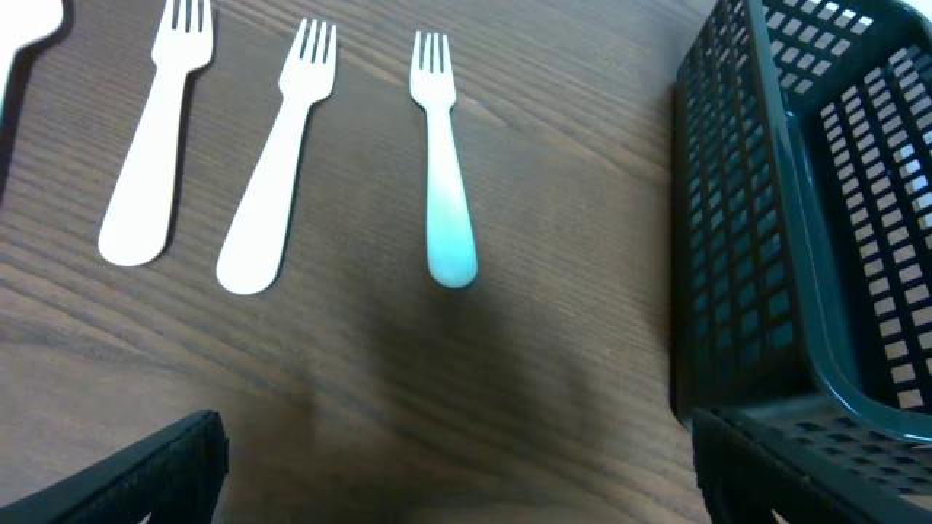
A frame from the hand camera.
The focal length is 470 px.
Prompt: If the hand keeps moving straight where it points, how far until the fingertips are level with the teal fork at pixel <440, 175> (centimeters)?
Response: Something like 16.3 cm.

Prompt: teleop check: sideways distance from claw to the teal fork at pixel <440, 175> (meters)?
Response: My estimate is 0.014 m to the left.

